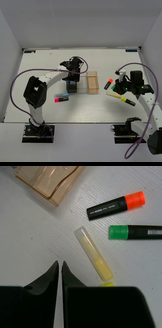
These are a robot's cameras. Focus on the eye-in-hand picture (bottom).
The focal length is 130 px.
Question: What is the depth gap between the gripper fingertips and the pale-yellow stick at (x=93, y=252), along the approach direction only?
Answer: 7.8 cm

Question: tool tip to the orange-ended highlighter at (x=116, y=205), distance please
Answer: 16.9 cm

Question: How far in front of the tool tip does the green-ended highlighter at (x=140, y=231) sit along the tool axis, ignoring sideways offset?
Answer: 9.5 cm

